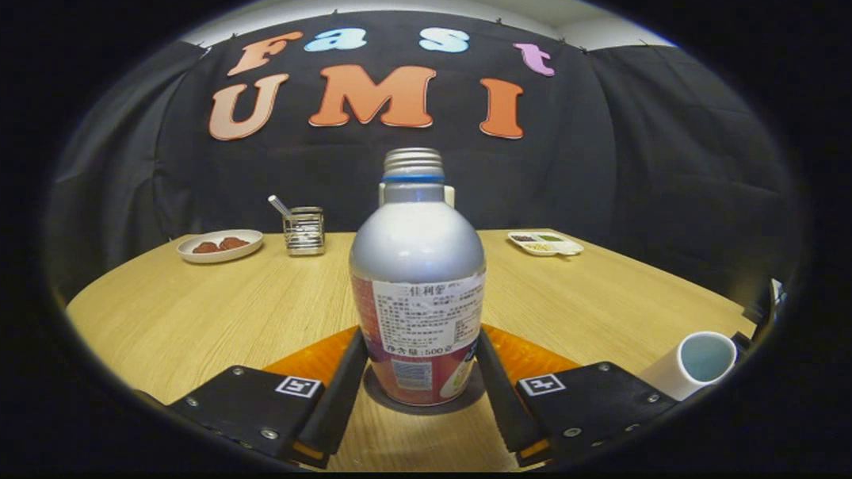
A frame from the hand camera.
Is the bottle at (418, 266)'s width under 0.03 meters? No.
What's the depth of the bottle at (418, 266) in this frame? 99 millimeters.
